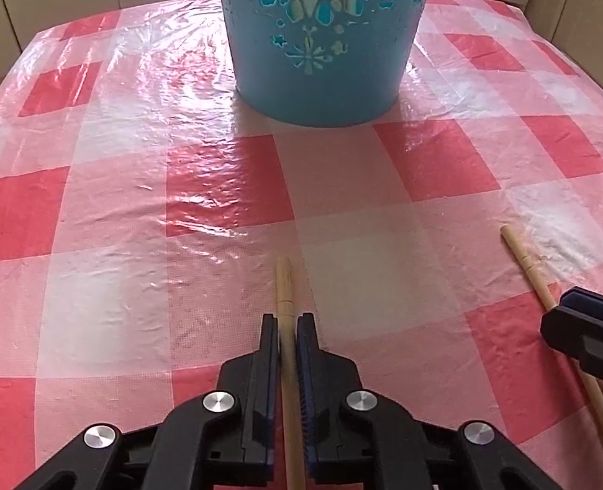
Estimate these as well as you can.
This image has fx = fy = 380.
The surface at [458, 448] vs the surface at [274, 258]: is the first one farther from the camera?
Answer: no
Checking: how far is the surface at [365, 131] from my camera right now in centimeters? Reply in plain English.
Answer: Somewhere near 19.7 centimetres.
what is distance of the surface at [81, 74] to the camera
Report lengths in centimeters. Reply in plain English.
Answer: About 22.0 centimetres.
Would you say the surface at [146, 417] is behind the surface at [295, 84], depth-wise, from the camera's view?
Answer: no
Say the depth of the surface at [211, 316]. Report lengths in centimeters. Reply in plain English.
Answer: Around 13.4 centimetres.
